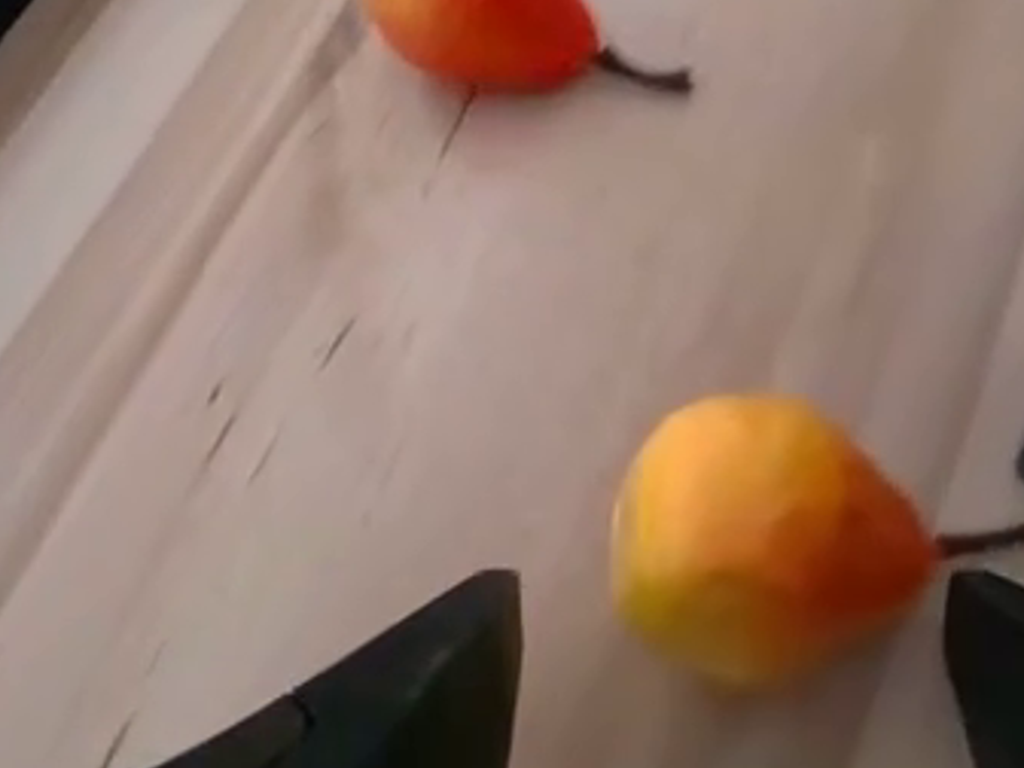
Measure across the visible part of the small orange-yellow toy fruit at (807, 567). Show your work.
Real size ≈ 2.8 cm
Opposite edges: (749, 687), (862, 454)
Apparent size = sqrt((862 - 749)^2 + (687 - 454)^2) = 259 px
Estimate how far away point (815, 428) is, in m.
0.10
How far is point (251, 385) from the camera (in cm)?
14.0
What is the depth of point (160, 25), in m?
0.17
